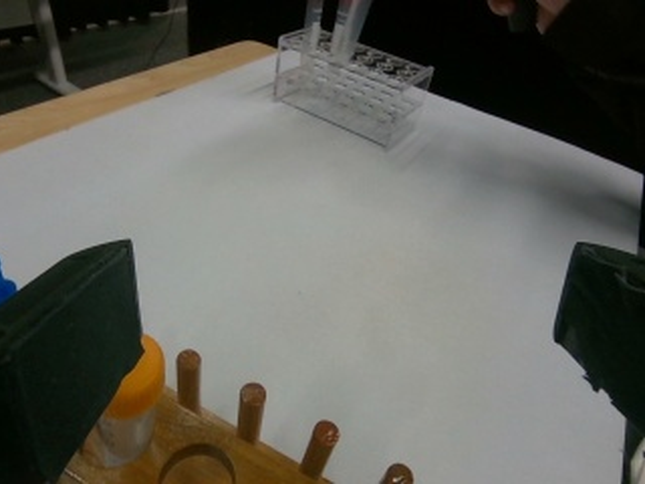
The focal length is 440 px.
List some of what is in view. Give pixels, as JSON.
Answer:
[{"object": "clear tube rack", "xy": [353, 81]}]

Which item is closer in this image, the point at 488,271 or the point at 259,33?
the point at 488,271

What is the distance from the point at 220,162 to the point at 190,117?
90mm

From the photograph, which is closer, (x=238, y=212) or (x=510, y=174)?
(x=238, y=212)

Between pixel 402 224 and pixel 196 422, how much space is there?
274 millimetres

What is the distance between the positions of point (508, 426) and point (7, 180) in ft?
1.327

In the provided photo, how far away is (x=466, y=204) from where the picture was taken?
1.382ft

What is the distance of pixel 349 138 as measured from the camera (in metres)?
0.484

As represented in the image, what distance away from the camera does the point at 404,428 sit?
0.245 meters

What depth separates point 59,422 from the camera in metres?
0.062

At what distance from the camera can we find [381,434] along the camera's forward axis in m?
0.240

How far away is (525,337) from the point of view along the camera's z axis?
1.015ft

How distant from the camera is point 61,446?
2.47 inches

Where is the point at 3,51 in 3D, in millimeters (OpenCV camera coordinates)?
(-1370, -818, 1814)

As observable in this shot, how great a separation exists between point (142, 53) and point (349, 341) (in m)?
2.204

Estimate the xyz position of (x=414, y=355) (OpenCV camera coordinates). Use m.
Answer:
(0.059, 0.073, 0.283)

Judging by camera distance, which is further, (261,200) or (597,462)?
(261,200)

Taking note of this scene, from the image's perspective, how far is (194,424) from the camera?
14.3cm
